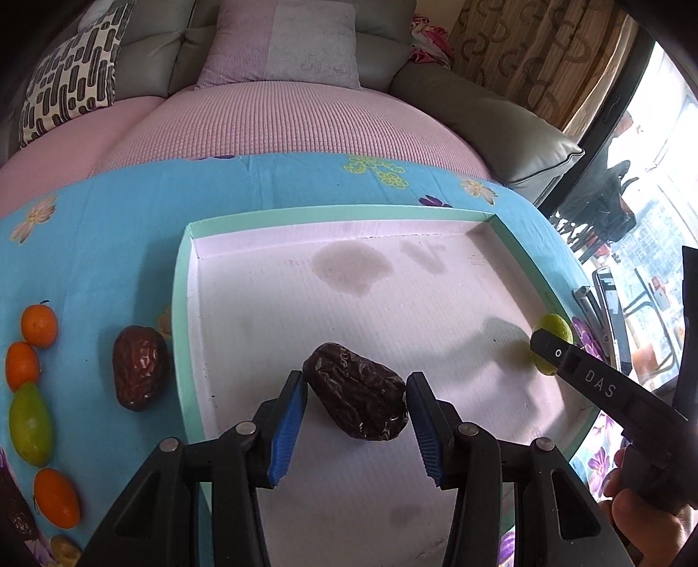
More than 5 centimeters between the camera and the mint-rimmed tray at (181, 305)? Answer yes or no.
yes

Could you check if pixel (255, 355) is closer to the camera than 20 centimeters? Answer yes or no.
yes

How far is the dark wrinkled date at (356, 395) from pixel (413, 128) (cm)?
48.7

